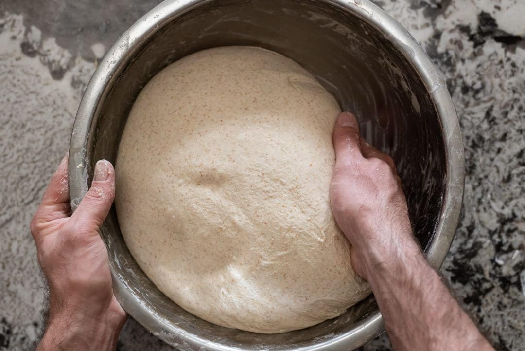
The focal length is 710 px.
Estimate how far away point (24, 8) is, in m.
0.927
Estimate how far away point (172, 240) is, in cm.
84.0
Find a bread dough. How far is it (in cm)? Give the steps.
Pixel: (236, 191)
Edge pixels: (194, 54), (280, 330)
Apparent span = √((280 - 194)² + (330 - 54)²) = 289 px
Physical span ≈ 34.0 cm
Distance from the camera = focal length × physical span / apparent span = 710 × 34.0 / 289 = 83.5 cm
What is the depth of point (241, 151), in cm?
82.5
